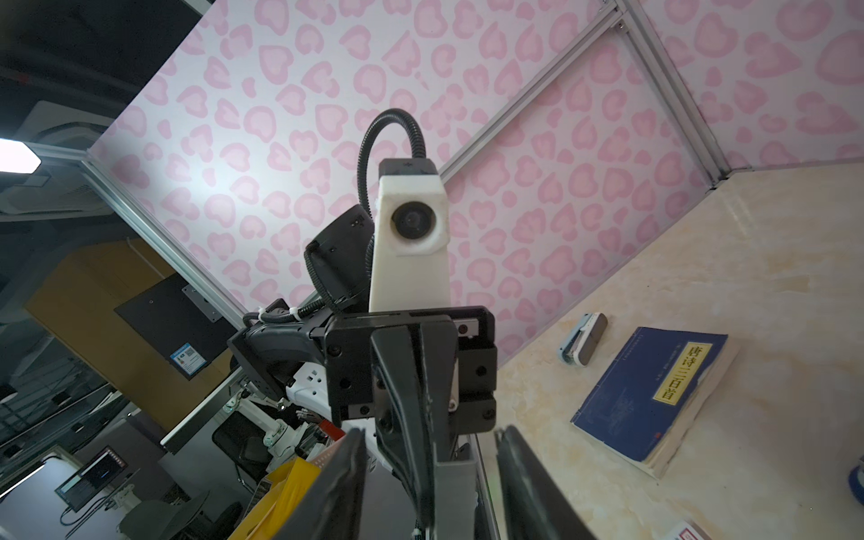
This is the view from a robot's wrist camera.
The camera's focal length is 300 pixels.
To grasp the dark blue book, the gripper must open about 113 millimeters.
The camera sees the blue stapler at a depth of 521 millimeters.
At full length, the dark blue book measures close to 183 millimeters.
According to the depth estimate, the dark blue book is 395 millimeters from the camera.
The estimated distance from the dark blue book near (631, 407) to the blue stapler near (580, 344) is 135 millimeters.
